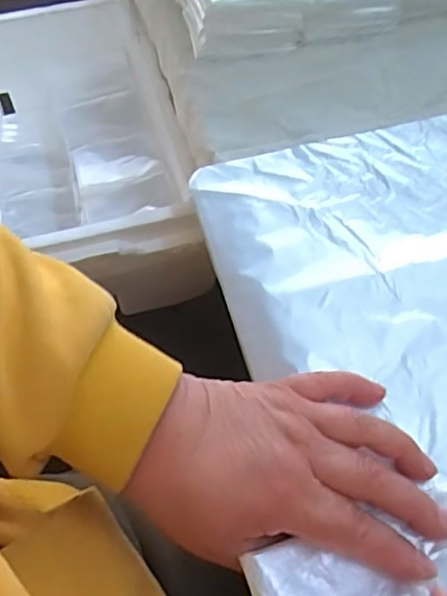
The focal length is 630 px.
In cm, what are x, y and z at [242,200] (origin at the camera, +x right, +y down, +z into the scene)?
(1.3, -6.8, 43.2)

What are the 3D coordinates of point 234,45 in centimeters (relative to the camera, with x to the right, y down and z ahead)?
(0.9, -20.5, 49.5)

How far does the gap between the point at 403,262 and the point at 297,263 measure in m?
0.07

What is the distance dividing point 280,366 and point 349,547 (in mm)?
105

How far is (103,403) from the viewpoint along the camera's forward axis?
305 millimetres

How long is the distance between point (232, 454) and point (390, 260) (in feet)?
0.58

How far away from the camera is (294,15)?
48.6cm

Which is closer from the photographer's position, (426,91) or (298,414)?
(298,414)

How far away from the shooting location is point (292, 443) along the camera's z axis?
322mm

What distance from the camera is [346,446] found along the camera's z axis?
1.078ft

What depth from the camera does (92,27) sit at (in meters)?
0.65

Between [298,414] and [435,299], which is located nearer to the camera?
[298,414]

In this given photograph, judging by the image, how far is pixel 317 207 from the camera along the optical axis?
1.414 ft

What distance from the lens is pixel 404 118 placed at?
1.534 feet

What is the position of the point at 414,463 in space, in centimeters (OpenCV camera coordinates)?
(10.1, 8.7, 34.1)

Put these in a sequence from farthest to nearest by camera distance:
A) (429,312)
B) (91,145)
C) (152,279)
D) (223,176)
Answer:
1. (91,145)
2. (152,279)
3. (223,176)
4. (429,312)

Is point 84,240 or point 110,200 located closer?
point 84,240

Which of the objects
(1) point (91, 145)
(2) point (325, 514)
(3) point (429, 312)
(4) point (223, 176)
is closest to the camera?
(2) point (325, 514)

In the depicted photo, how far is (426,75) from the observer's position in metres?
0.49

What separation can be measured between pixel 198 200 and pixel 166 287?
16.5 centimetres

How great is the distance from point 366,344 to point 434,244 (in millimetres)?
90

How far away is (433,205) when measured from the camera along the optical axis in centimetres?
43.3

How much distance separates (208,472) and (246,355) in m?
0.10
